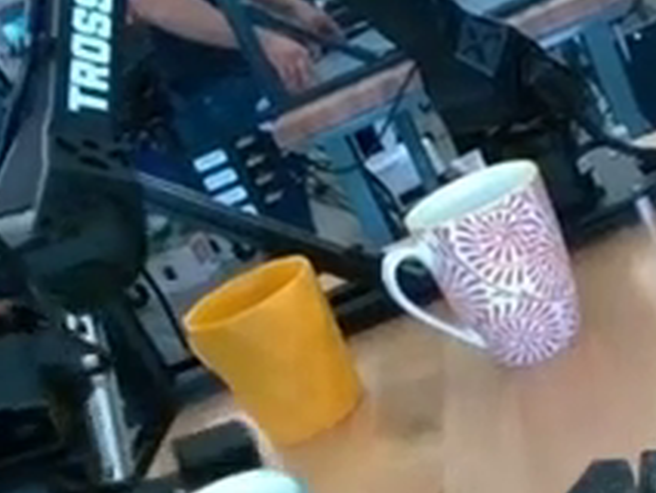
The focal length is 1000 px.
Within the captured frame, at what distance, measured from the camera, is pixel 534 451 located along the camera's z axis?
1.641ft

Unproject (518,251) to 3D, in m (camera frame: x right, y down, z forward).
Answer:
(0.109, 0.002, 0.566)

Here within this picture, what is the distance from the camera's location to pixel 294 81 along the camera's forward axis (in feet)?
7.427

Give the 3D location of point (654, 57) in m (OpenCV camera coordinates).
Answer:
(0.876, -0.512, 2.642)

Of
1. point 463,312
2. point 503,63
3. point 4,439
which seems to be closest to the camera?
point 4,439

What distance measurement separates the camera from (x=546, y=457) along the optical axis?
48.9 cm

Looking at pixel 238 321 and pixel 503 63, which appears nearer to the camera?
pixel 238 321

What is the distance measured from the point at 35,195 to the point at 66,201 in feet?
0.043

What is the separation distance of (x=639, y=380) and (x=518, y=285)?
9.4cm

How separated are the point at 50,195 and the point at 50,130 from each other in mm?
34

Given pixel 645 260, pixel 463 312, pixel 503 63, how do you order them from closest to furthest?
pixel 463 312, pixel 645 260, pixel 503 63

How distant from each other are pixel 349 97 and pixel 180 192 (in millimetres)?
1404

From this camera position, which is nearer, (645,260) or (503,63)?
(645,260)

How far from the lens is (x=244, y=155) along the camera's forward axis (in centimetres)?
228.8

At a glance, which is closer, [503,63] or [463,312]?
[463,312]

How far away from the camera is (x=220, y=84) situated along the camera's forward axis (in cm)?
230.2

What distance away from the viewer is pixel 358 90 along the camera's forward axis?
2.125 m

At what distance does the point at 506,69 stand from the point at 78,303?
1.154ft

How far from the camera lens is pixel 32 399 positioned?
40.2cm

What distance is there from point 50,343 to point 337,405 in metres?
0.255

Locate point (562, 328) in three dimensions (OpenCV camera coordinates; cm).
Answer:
(14.0, 4.8, 58.8)

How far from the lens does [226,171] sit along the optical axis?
228.6 cm

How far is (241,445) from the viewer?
42.0 cm
